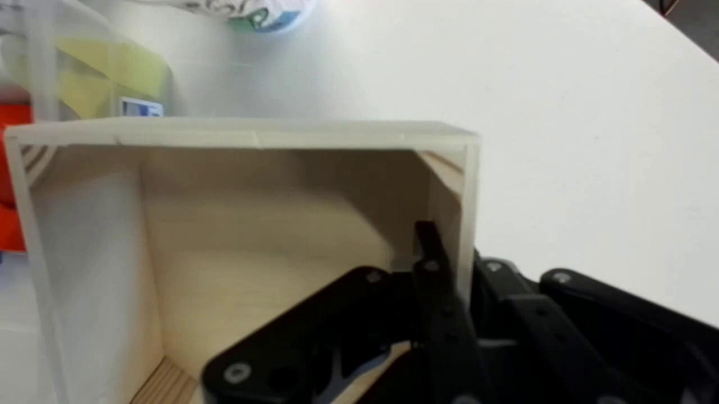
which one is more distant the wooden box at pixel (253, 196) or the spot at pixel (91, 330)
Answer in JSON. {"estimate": "wooden box at pixel (253, 196)"}
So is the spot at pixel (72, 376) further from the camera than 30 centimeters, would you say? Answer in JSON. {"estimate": false}
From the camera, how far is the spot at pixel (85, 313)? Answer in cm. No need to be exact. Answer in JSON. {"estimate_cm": 15}
